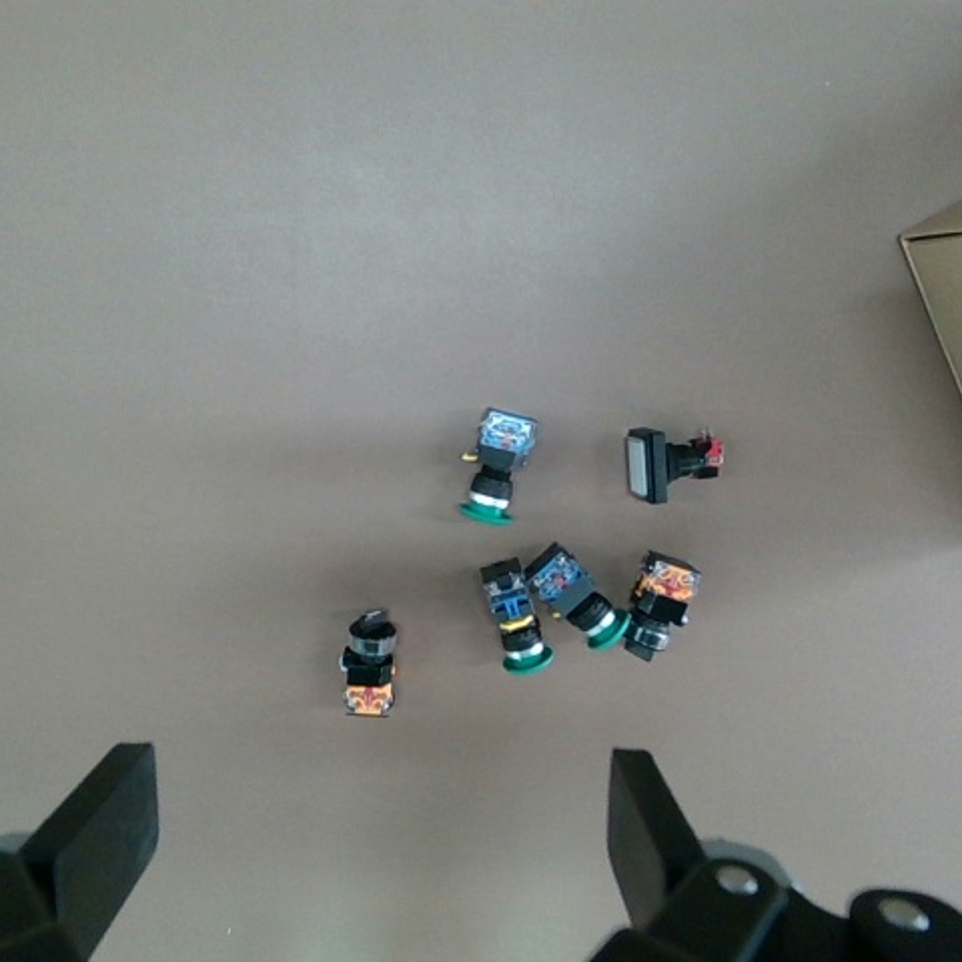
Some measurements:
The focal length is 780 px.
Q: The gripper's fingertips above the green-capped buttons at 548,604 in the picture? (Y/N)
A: N
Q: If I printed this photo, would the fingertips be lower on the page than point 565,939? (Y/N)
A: N
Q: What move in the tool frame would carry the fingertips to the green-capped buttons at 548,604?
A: right 93 mm, down 75 mm, forward 399 mm
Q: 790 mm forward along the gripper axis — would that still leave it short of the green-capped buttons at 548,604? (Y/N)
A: N
